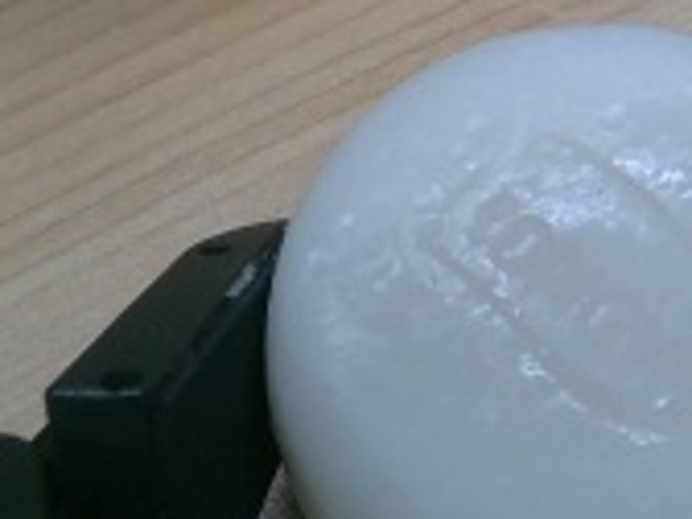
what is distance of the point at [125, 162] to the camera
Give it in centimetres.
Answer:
13 centimetres from the camera.
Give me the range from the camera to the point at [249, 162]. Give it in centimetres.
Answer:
13 centimetres or so.
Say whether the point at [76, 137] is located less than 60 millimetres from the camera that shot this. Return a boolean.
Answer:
False
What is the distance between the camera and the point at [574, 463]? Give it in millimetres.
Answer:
The depth is 68 millimetres.
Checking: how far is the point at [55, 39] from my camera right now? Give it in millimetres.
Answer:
Its depth is about 145 millimetres.
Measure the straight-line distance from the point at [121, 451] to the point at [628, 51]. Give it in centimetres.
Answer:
Just about 6 centimetres.
